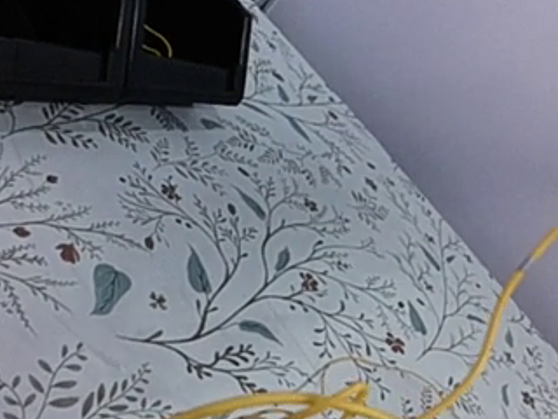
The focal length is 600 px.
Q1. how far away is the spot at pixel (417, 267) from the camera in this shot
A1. I'd say 0.505 metres.

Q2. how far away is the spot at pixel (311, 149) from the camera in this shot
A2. I'd say 0.535 metres.

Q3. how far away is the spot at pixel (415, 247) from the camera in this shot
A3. I'd say 0.531 metres.

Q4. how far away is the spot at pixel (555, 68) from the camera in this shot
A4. I'd say 0.598 metres.

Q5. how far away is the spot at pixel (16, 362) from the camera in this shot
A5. I'd say 0.213 metres.

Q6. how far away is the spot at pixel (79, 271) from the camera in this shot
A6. I'd say 0.267 metres.

